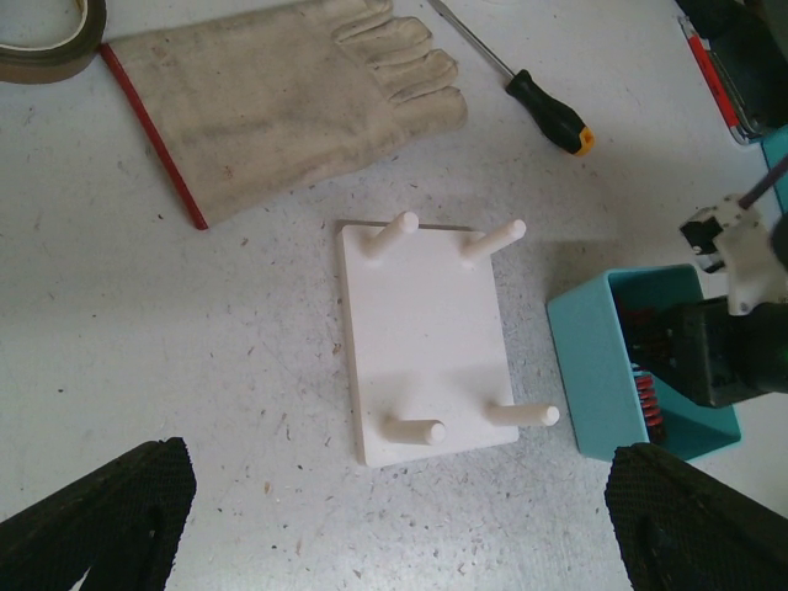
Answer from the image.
### How far is it from the fingertips to the white peg board @ 422,317? [cm]
24.1

### How far is it from the fingertips to the teal bin @ 600,388? [cm]
30.1

### How far is it from the fingertips to the screwdriver @ 557,120? [cm]
41.8

